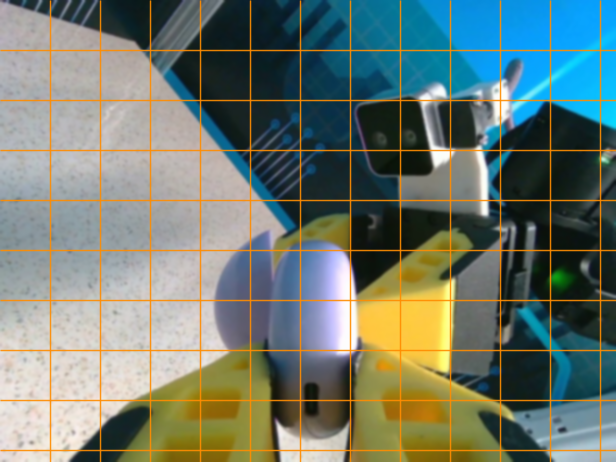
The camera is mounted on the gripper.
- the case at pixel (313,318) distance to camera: 80 millimeters
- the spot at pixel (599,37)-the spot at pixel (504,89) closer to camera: The spot at pixel (504,89)
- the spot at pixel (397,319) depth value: 129 millimeters
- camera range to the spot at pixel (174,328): 366 millimeters
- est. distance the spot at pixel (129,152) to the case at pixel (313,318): 474 millimeters
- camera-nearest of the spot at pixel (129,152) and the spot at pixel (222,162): The spot at pixel (129,152)
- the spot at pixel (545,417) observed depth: 390 millimeters
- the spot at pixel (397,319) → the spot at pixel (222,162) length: 580 millimeters
